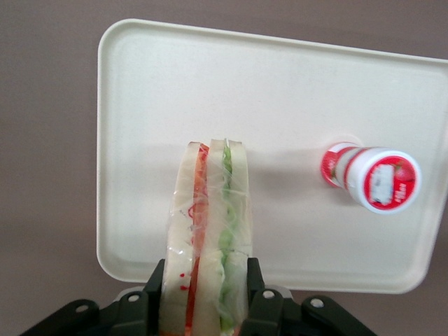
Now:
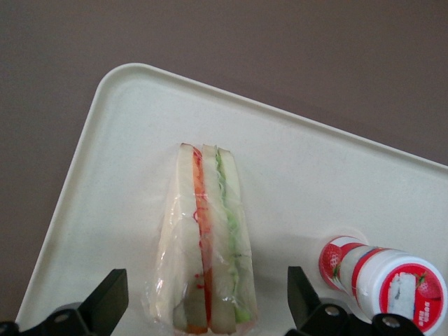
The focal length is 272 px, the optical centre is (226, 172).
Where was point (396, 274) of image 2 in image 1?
[376, 167]
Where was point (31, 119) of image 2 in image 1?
[52, 93]
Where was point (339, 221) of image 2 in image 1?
[335, 130]
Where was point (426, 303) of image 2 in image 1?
[402, 184]
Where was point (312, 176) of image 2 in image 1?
[306, 94]
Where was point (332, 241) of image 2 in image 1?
[330, 149]
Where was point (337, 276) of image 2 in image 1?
[334, 177]
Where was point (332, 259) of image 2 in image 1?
[329, 163]
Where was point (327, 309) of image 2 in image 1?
on the gripper
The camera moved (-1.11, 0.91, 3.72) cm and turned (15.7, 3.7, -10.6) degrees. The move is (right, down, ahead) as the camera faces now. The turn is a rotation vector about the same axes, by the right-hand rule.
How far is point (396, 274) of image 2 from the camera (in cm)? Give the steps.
In image 1: (376, 167)
Lens distortion: small
Corrected for the turn = (376, 167) rotated by (-15.7, -3.7, 10.6) degrees = (352, 269)
Shift in x = 352 - 396 = -44 px
Pixels from centre = 352 - 226 = 126 px
Depth = (focal length * move right - pixels from centre * move ahead) / shift = (272 * (-1.11) - 126 * 3.72) / (-44) = (-301.92 - 468.72) / (-44) = -770.64 / (-44) = 17.5 cm
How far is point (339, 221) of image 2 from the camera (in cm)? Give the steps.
In image 1: (335, 130)
Lens distortion: small
Corrected for the turn = (335, 130) rotated by (-15.7, -3.7, 10.6) degrees = (314, 224)
Shift in x = 314 - 339 = -25 px
Pixels from centre = 314 - 226 = 88 px
Depth = (focal length * move right - pixels from centre * move ahead) / shift = (272 * (-1.11) - 88 * 3.72) / (-25) = (-301.92 - 327.36) / (-25) = -629.28 / (-25) = 25.2 cm
